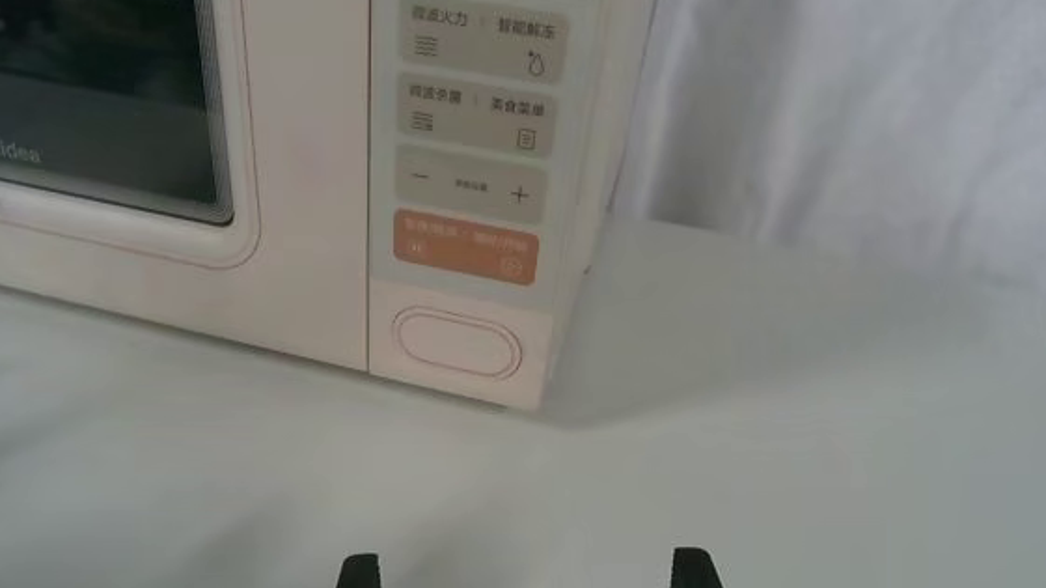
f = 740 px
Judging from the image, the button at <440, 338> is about 5.7 cm long.
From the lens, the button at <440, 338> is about 32.2 cm away.
